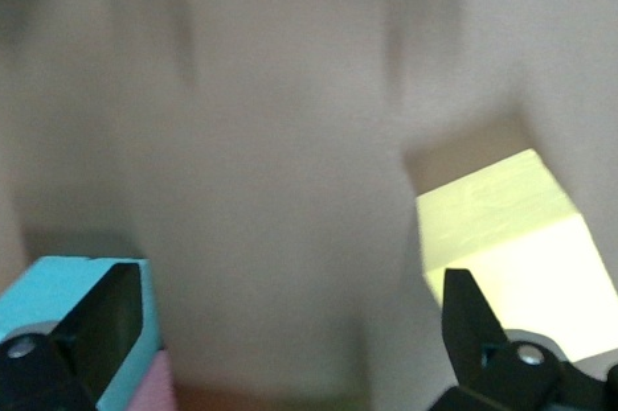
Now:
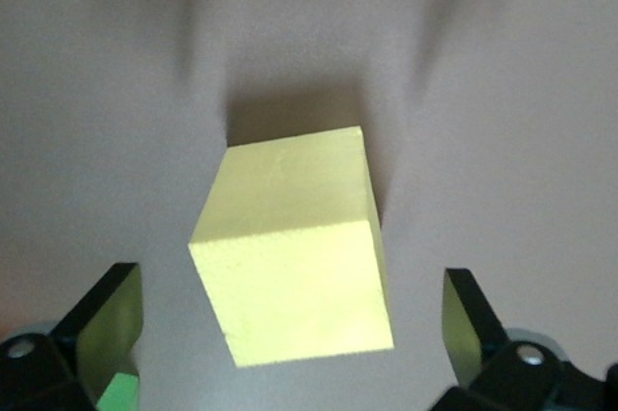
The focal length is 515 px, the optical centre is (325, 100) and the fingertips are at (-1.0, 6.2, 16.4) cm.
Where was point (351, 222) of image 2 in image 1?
[563, 220]
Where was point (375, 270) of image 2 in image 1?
[600, 259]
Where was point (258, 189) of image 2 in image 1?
[466, 218]
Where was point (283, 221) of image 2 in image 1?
[501, 234]
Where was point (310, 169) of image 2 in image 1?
[503, 192]
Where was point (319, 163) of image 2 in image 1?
[508, 185]
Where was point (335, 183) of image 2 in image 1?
[532, 195]
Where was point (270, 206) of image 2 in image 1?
[482, 228]
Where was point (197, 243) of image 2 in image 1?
[433, 270]
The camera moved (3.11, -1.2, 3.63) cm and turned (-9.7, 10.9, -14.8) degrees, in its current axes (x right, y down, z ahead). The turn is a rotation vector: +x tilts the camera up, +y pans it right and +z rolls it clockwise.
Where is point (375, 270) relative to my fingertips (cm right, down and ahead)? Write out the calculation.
Same point in image 1: (600, 259)
Lens distortion: small
Corrected for the turn = (600, 259) rotated by (9.7, -10.9, 14.8) degrees = (444, 206)
Disparity in x = 444 - 375 = 69 px
Pixels from centre = 444 - 325 = 119 px
Depth = (focal length × move right - pixels from centre × move ahead) / disparity = (515 × 3.11 - 119 × 3.63) / 69 = (1601.65 - 431.97) / 69 = 1169.68 / 69 = 17.0 cm
Right of the camera = (x - centre x) × depth / focal length = (375 - 325) × 17.0 / 515 = 1.7 cm
Down from the camera = (y - centre y) × depth / focal length = (270 - 100) × 17.0 / 515 = 5.6 cm
Offset = (right, down, depth) - fingertips = (1.7, 5.6, 17.0) - (-1.0, 6.2, 16.4) = (2.7, -0.6, 0.6) cm
Between the fingers? maybe
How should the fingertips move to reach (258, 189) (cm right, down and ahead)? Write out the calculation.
Same point in image 1: (466, 218)
Lens distortion: small
Corrected for the turn = (466, 218) rotated by (9.7, -10.9, 14.8) degrees = (341, 145)
Disparity in x = 341 - 258 = 83 px
Pixels from centre = 341 - 325 = 16 px
Depth = (focal length × move right - pixels from centre × move ahead) / disparity = (515 × 3.11 - 16 × 3.63) / 83 = (1601.65 - 58.08) / 83 = 1543.57 / 83 = 18.6 cm
Right of the camera = (x - centre x) × depth / focal length = (258 - 325) × 18.6 / 515 = -2.4 cm
Down from the camera = (y - centre y) × depth / focal length = (189 - 100) × 18.6 / 515 = 3.2 cm
Offset = (right, down, depth) - fingertips = (-2.4, 3.2, 18.6) - (-1.0, 6.2, 16.4) = (-1.4, -3.0, 2.2) cm
Between the fingers? no
